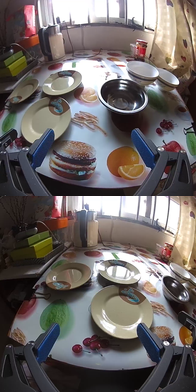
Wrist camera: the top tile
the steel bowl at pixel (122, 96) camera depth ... 26.3 cm.
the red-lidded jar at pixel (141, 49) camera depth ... 42.3 cm.
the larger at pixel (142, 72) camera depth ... 29.8 cm.
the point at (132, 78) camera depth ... 26.2 cm.
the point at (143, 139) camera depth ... 7.8 cm.
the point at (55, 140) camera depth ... 16.2 cm.
